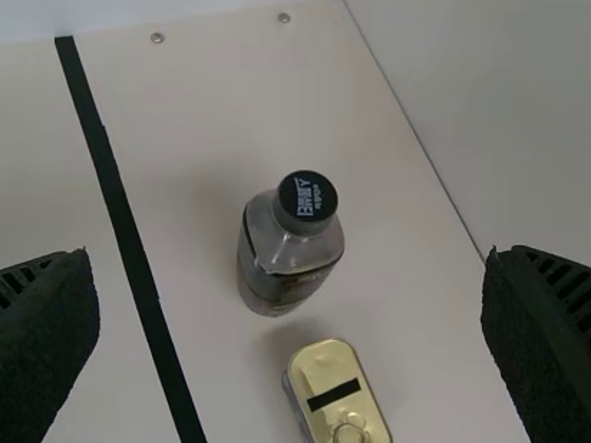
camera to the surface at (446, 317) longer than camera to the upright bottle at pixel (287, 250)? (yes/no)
Yes
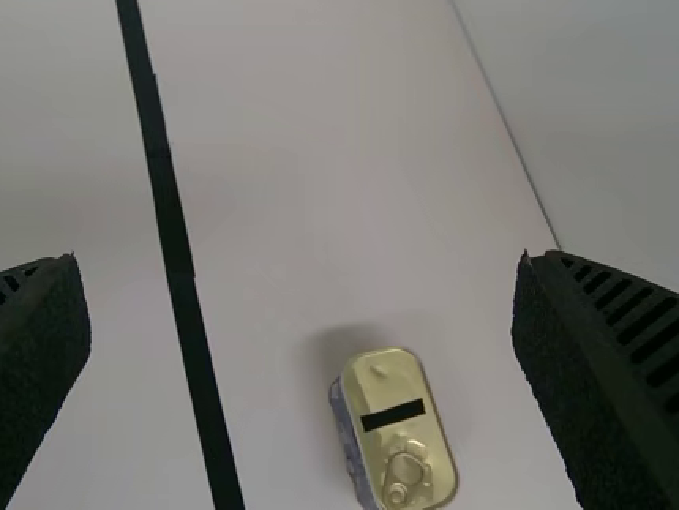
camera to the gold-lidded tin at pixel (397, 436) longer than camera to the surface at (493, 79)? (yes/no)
No
